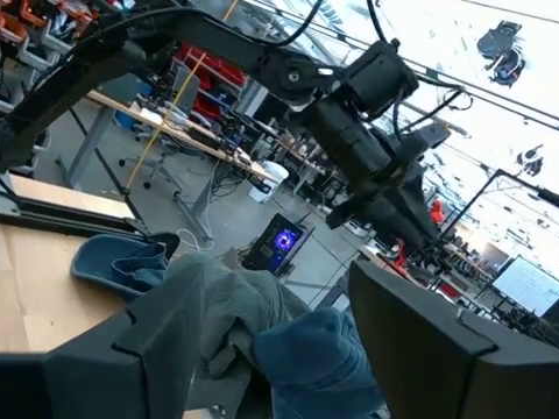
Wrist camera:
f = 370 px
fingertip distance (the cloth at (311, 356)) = 29 cm
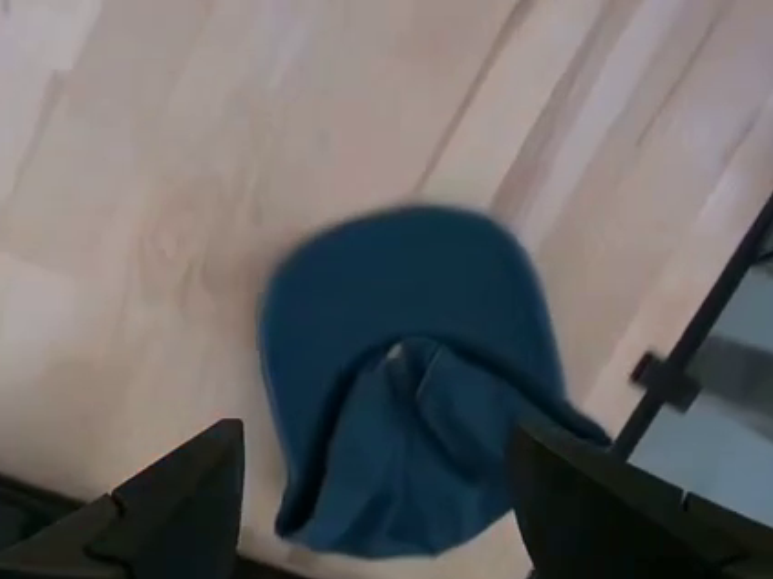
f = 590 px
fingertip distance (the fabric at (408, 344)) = 25 cm
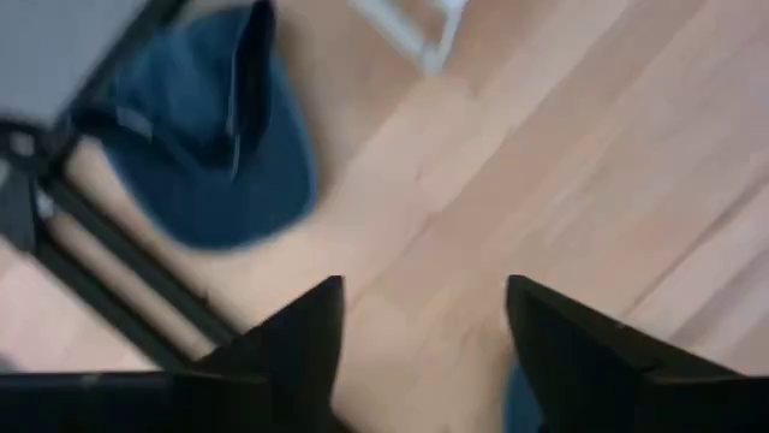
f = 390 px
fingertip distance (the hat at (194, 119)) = 31 cm
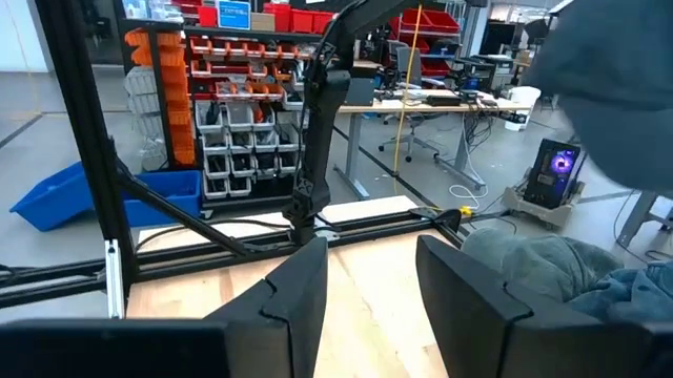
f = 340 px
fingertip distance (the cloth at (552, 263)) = 42 cm
